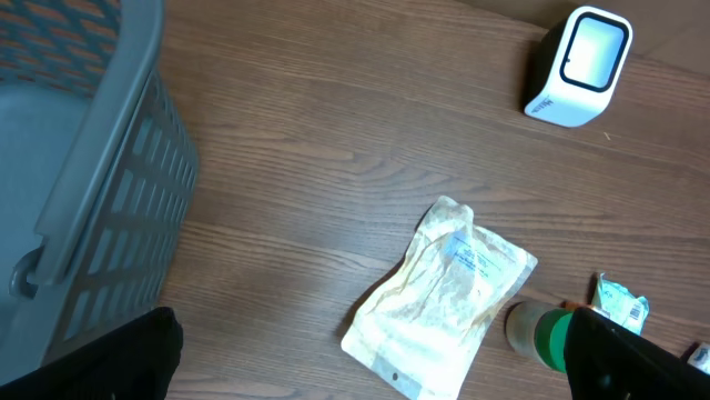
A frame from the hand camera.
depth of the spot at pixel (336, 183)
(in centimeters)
Estimated at 44.8 cm.
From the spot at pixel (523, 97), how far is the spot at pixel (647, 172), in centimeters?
Close to 21.6 cm.
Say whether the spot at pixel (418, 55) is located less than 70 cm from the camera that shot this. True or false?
True.
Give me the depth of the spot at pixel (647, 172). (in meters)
Roughly 0.517 m.
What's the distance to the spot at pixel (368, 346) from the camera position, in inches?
15.7 in, roughly.
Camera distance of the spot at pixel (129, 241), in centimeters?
Estimated at 25.3 cm.
